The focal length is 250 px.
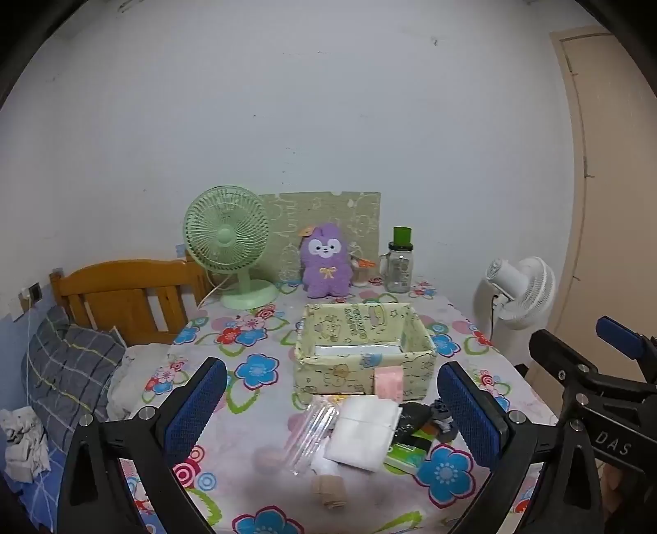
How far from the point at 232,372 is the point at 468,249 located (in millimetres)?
858

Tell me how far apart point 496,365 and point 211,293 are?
2.524 feet

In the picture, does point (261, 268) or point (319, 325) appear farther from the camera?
point (261, 268)

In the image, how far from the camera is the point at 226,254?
53.5 cm

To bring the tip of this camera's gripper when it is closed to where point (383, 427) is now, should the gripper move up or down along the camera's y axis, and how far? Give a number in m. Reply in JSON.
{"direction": "down", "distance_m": 0.121}

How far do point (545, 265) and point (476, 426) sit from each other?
90.0 cm

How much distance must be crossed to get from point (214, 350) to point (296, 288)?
0.342 metres

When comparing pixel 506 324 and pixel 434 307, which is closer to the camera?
pixel 434 307

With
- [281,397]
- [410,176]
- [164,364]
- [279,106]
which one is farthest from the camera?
[410,176]

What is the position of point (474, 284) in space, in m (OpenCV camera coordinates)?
(0.573, -0.008, 0.893)

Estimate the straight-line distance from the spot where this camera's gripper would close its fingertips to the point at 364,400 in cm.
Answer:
18.2

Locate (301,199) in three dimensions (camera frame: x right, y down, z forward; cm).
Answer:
(-8.8, -26.0, 71.9)

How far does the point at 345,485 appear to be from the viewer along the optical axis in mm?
226

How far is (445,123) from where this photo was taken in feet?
2.130

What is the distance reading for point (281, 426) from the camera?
0.311 meters

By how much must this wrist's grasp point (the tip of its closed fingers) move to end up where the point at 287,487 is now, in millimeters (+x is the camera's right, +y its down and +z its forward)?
(-51, 198, 92)

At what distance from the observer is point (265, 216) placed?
0.543m

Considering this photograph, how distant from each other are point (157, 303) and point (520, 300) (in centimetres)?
129.8

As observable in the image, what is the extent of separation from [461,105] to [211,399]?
3.264 ft

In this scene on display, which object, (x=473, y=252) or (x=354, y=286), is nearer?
(x=354, y=286)

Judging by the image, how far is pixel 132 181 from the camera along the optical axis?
606 millimetres

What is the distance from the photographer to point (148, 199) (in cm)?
64.3

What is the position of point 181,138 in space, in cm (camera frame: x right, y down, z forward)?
(-46.9, -46.4, 58.7)

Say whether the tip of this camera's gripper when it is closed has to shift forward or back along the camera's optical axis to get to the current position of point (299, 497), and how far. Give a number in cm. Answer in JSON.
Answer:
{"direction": "forward", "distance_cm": 8.1}

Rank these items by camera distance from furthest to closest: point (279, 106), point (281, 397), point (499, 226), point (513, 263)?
point (513, 263), point (499, 226), point (279, 106), point (281, 397)

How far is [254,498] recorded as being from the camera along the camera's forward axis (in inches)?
8.02

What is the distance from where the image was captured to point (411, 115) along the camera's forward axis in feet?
2.087
